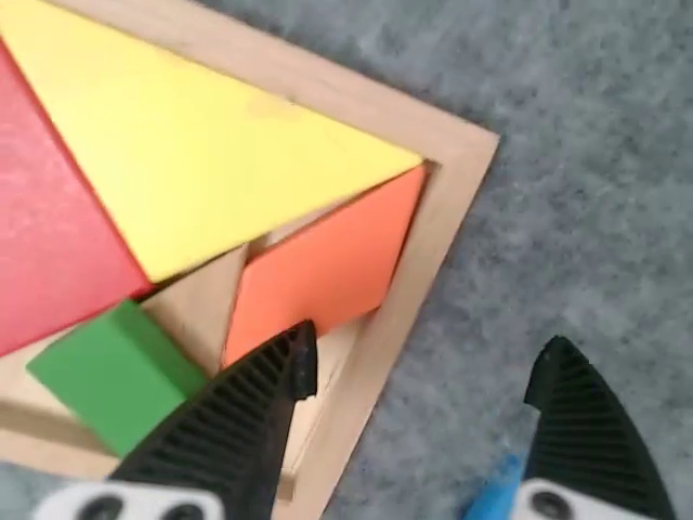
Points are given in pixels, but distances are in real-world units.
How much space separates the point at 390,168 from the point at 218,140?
3.8 centimetres

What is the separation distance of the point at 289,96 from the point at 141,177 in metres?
0.04

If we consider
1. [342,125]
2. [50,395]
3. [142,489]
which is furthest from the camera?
[50,395]

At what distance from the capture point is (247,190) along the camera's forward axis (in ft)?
0.36

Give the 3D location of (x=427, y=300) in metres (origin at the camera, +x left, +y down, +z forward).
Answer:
(-0.019, 0.011, 0.132)

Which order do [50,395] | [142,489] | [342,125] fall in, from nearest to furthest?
[142,489], [342,125], [50,395]

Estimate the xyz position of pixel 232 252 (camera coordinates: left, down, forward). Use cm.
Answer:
(2.9, -0.2, 11.4)

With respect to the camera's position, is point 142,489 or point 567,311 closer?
point 142,489

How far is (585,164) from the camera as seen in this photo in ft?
0.40

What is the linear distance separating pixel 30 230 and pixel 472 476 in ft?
0.45

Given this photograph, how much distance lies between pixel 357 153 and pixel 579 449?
7.3cm

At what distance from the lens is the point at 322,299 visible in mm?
119

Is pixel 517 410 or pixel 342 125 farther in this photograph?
pixel 517 410

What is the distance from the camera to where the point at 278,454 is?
9.8 centimetres

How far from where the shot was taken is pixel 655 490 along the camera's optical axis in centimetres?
7.7

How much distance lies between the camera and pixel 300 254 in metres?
0.12

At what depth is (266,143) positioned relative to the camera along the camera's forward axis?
4.22 inches

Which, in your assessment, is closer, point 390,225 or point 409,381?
point 390,225

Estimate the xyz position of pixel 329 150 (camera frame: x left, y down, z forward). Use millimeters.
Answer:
(6, -25, 109)

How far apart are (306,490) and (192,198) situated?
0.287 feet

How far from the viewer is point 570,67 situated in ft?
0.38

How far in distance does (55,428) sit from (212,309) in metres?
0.06

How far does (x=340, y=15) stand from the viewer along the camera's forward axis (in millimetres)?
109
